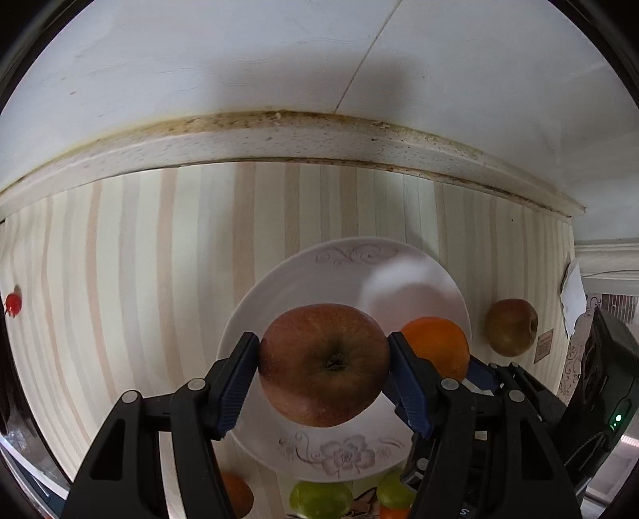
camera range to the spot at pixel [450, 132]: 15.0 cm.
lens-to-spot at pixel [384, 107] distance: 13.0 cm.
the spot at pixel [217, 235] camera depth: 16.8 cm.
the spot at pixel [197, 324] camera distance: 16.5 cm.
